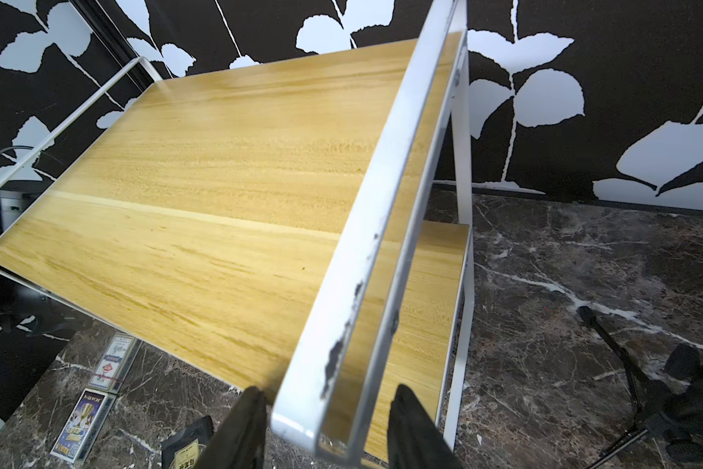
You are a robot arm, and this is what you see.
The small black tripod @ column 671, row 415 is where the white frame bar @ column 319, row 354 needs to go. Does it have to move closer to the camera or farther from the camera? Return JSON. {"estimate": "farther"}
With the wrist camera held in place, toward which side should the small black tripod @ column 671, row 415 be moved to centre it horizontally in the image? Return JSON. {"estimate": "left"}
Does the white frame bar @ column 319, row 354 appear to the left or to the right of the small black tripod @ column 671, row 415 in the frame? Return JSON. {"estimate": "left"}
